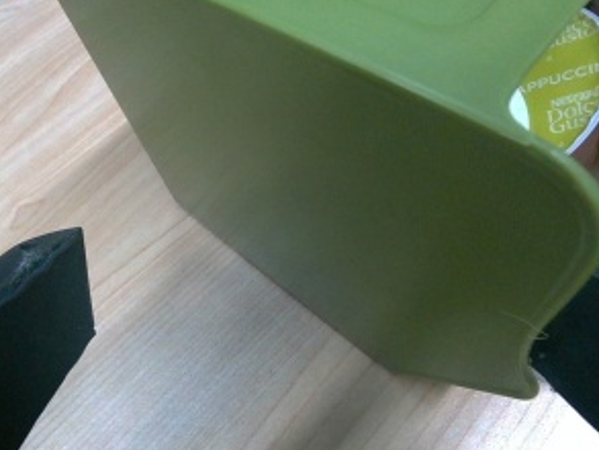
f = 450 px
Operator: the depth at pixel column 479, row 56, in millimetres?
Robot: Close to 59 millimeters.
Operator: the depth at pixel column 317, row 19, in millimetres?
Robot: Close to 67 millimeters.
Operator: the depth at pixel column 199, row 377, in millimetres?
Robot: Close to 167 millimeters.
Operator: the depth at pixel column 142, row 226, in millimetres?
Robot: Close to 203 millimeters.
Operator: the depth at pixel column 45, row 154, in millimetres?
Robot: Close to 232 millimeters.
Operator: the depth at pixel column 164, row 66, in millimetres?
Robot: Close to 93 millimeters.
